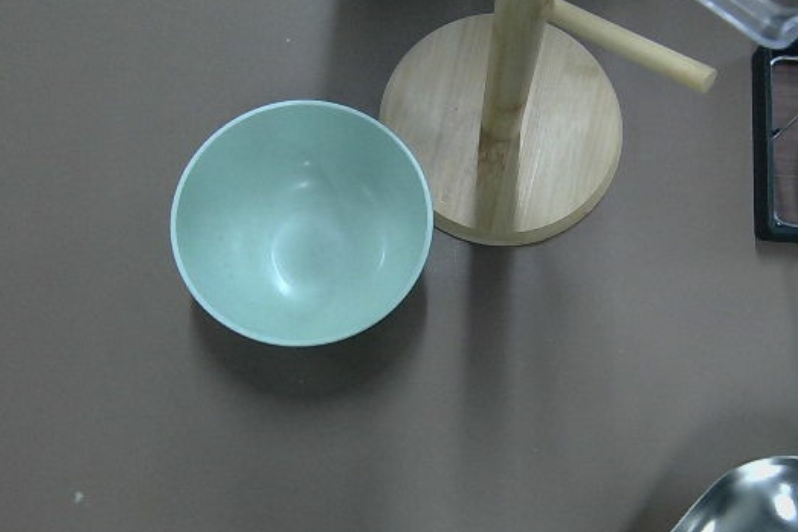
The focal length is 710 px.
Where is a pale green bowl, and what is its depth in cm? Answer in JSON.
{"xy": [302, 209], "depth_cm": 41.4}
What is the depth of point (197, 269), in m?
0.367
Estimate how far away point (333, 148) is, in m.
0.398
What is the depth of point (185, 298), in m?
0.413
